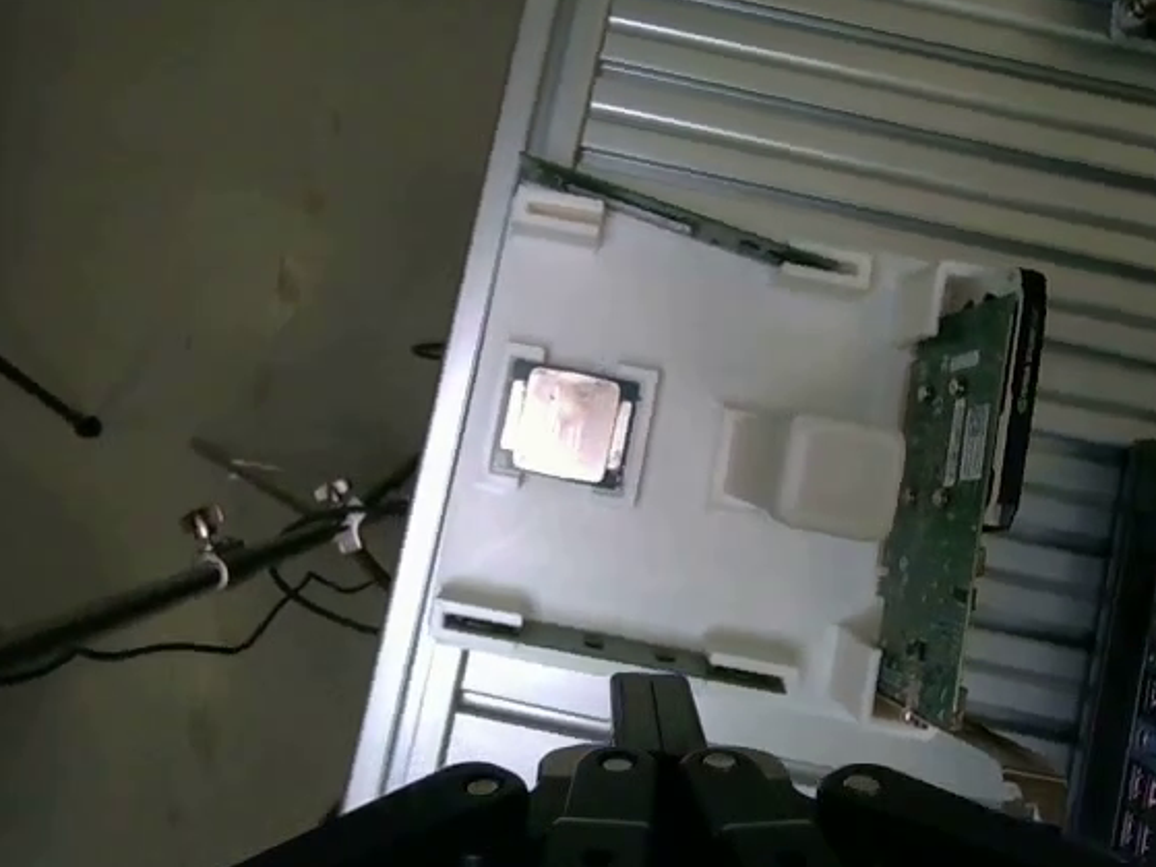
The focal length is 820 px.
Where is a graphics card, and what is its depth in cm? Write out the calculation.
Location: (948, 510)
Edges: (918, 720), (989, 283)
Span in pixels = √((989 − 918)² + (720 − 283)²) = 443 px
Real span ≈ 15.7 cm
Distance from the camera = focal length × real span ÷ span in pixels = 820 × 15.7 ÷ 443 = 29.1 cm
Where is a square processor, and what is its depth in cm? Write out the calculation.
Location: (567, 421)
Edges: (504, 413), (632, 436)
Span in pixels = √((632 − 504)² + (436 − 413)²) = 130 px
Real span ≈ 5.3 cm
Distance from the camera = focal length × real span ÷ span in pixels = 820 × 5.3 ÷ 130 = 33.4 cm
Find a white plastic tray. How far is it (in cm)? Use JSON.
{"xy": [757, 344], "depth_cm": 34.3}
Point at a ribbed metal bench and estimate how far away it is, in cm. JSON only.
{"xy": [861, 11], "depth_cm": 36.2}
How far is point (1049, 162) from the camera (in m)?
0.357
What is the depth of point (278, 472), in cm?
121.8
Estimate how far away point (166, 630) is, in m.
1.215
